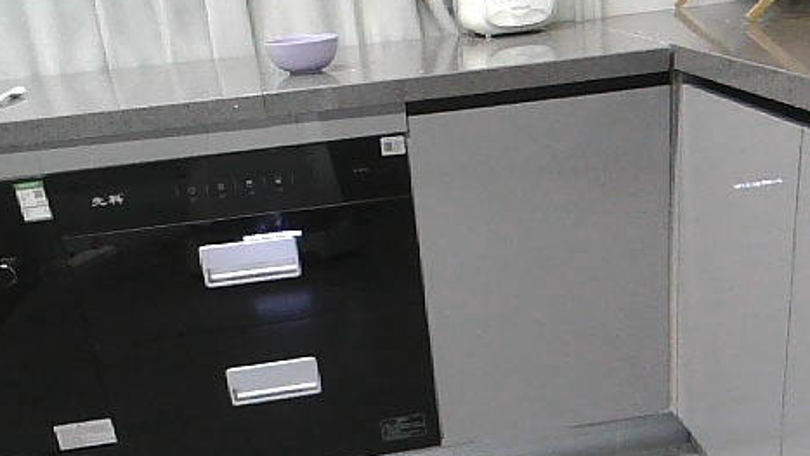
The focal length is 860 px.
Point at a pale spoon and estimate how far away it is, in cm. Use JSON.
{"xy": [2, 96], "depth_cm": 158.5}
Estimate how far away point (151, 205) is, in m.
1.44
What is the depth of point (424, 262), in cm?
154.9
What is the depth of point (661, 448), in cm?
180.1
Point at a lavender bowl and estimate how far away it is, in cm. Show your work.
Position in the image: (304, 52)
Opposite edges: (270, 56), (336, 52)
Size in pixels = sqrt((336 - 270)**2 + (56 - 52)**2) = 66 px
True size ~ 11.5 cm
Distance from the camera = focal length * true size / size in pixels = 860 * 11.5 / 66 = 149.8 cm
